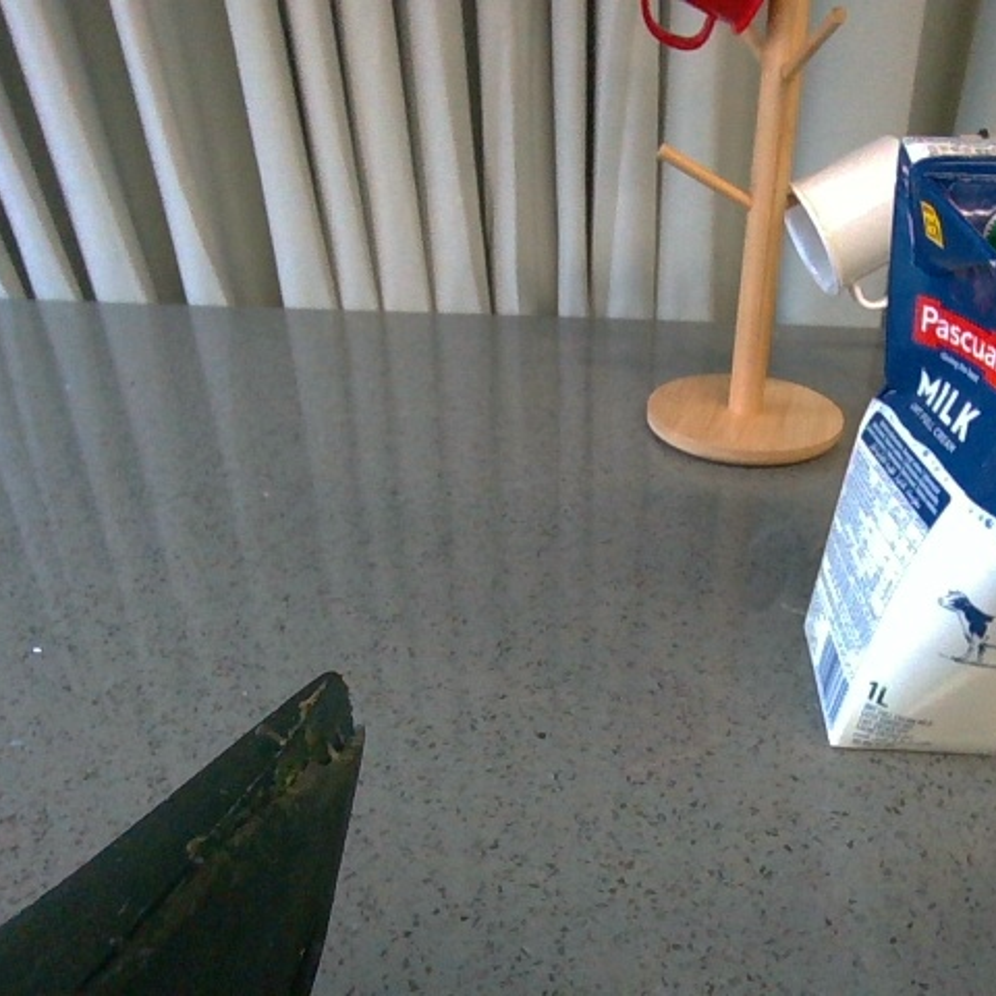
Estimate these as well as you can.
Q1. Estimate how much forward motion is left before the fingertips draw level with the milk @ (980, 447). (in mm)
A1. about 139 millimeters

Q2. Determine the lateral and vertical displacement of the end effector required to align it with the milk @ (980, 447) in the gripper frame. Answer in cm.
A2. right by 9.9 centimeters; down by 3.4 centimeters

